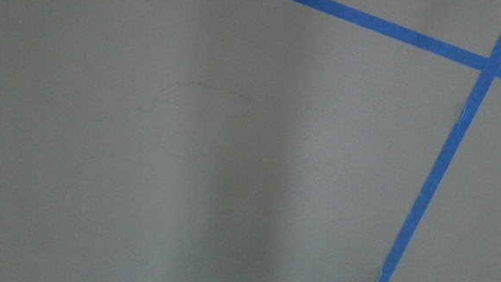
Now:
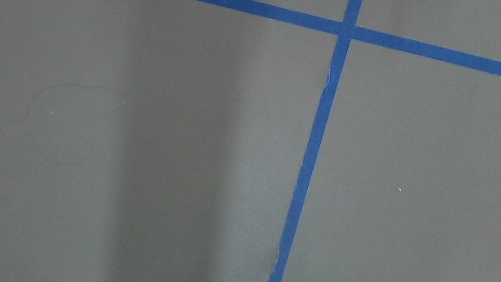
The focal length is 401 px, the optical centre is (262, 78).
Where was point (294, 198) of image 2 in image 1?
[404, 225]
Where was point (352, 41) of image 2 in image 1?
[496, 79]
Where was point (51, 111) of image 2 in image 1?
[176, 106]
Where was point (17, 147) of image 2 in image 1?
[139, 135]
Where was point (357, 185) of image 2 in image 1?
[473, 224]
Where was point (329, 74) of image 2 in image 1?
[464, 109]
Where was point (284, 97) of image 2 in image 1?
[412, 126]
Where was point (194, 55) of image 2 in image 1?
[325, 71]
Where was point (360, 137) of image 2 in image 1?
[485, 177]
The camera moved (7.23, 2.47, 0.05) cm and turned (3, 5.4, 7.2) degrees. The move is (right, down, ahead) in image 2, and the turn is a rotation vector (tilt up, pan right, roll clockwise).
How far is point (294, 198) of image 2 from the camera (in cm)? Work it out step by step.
In image 1: (404, 225)
Lens distortion: small
With the camera's turn undone = (404, 225) rotated by (-3, -5.4, -7.2) degrees = (383, 228)
Shift in x = 383 − 294 = 89 px
Pixels from centre = 383 − 262 = 121 px
Depth = (focal length × move right − pixels from centre × move ahead) ÷ shift = (401 × 7.23 − 121 × 0.05) ÷ 89 = (2899.23 − 6.05) ÷ 89 = 2893.18 ÷ 89 = 32.5 cm
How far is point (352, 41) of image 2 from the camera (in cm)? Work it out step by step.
In image 1: (496, 79)
Lens distortion: small
With the camera's turn undone = (496, 79) rotated by (-3, -5.4, -7.2) degrees = (448, 74)
Shift in x = 448 − 352 = 96 px
Pixels from centre = 448 − 262 = 186 px
Depth = (focal length × move right − pixels from centre × move ahead) ÷ shift = (401 × 7.23 − 186 × 0.05) ÷ 96 = (2899.23 − 9.3) ÷ 96 = 2889.93 ÷ 96 = 30.1 cm
